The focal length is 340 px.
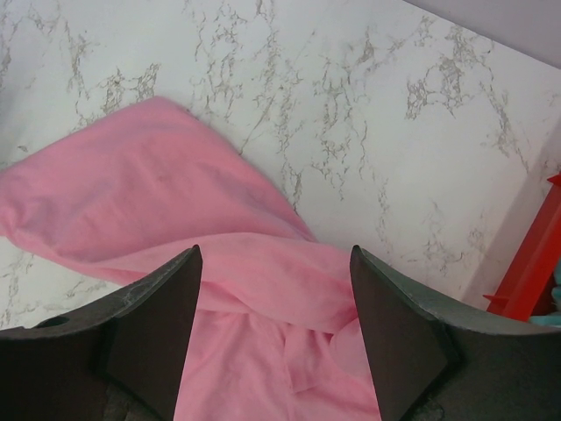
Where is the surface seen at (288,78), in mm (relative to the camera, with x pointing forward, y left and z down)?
(410, -12, -159)

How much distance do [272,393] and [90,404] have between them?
320 mm

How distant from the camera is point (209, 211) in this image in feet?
1.224

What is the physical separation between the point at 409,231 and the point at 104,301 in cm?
33.7

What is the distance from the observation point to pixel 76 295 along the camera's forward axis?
0.380 m

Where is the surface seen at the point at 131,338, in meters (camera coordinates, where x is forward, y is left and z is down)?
(0.081, 0.035, 0.030)

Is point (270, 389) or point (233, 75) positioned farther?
point (233, 75)

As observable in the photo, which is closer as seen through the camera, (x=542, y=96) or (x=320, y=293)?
(x=320, y=293)

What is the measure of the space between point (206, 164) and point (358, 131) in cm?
17.7

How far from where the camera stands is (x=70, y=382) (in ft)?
0.193

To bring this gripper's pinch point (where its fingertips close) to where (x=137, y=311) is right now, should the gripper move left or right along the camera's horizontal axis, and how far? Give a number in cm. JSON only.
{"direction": "left", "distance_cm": 3.3}

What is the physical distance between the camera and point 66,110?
16.59 inches

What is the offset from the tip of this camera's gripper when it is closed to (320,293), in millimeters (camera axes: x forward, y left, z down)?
(169, -40, 55)

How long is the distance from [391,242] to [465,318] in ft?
0.998

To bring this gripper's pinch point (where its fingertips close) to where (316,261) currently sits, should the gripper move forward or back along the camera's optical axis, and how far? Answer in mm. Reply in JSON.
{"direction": "forward", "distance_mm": 162}

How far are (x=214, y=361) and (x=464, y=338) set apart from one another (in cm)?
34.1

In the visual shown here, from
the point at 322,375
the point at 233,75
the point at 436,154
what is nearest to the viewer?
the point at 322,375

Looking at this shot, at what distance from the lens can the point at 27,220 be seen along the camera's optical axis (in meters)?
0.372

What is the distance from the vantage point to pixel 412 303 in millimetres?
87

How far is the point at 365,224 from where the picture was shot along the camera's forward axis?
0.374 m

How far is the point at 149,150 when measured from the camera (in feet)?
1.243

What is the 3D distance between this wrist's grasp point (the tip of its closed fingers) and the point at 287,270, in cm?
17.6

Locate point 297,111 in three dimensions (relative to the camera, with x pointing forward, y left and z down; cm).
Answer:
(40.2, -2.2, -11.7)

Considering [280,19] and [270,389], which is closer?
[270,389]

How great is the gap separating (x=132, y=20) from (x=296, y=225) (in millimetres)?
341

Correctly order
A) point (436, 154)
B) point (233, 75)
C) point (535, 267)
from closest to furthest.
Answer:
point (535, 267)
point (436, 154)
point (233, 75)

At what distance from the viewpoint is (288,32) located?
42.2 cm
